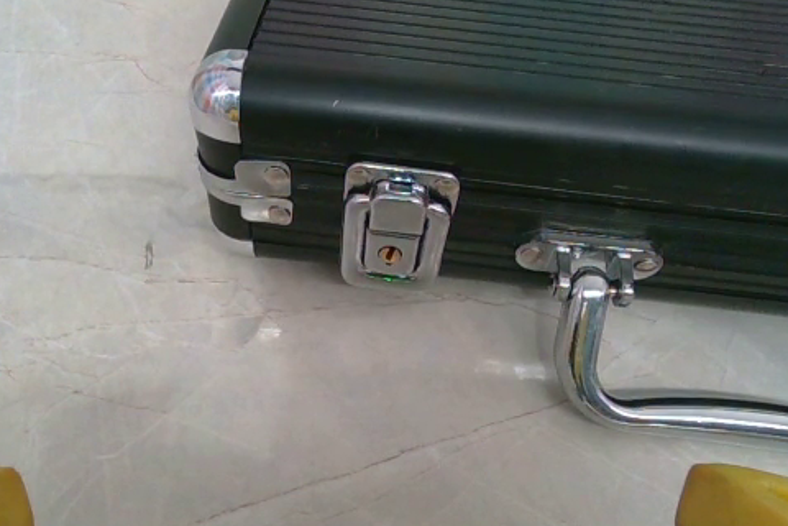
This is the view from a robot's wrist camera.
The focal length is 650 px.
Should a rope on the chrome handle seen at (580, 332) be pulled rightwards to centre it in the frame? no
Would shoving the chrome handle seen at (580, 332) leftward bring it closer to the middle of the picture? yes
